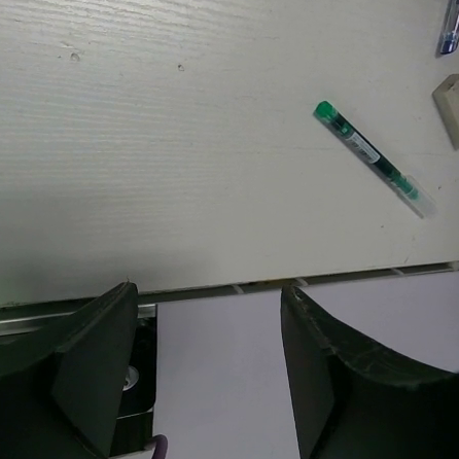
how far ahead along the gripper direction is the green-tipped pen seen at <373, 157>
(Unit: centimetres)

around 14.2 centimeters

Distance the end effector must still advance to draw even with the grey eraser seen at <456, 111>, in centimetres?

around 17.7 centimeters

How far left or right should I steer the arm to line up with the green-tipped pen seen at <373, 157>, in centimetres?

10.8 centimeters right

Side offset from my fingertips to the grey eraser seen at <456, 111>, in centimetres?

17.3 centimeters right

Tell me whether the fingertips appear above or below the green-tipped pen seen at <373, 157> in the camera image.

below

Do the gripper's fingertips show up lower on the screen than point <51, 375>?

no

